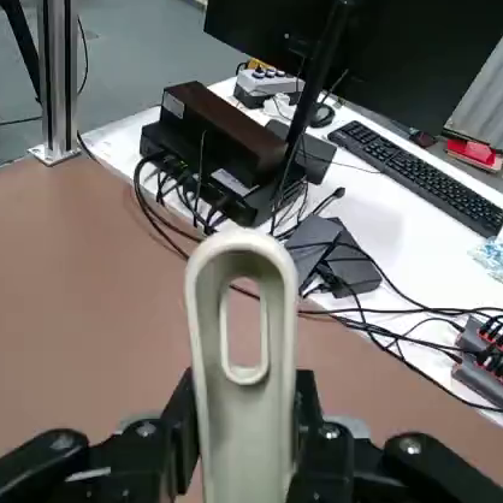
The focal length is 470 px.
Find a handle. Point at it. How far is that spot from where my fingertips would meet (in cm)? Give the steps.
Where the fingertips would meet: at (251, 394), depth ≈ 15.6 cm
Handle: at (243, 401), depth ≈ 14.0 cm
Ahead = object depth − fingertip depth = 14.0 − 15.6 = -1.6 cm
Right of the fingertips ≈ -0.2 cm
Down from the fingertips ≈ -0.3 cm
Straight-line distance = √(ahead² + right² + down²) = √((-1.6)² + (-0.2)² + (-0.3)²) = 1.6 cm
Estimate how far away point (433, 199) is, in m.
1.028
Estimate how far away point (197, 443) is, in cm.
13.4
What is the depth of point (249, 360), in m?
0.600
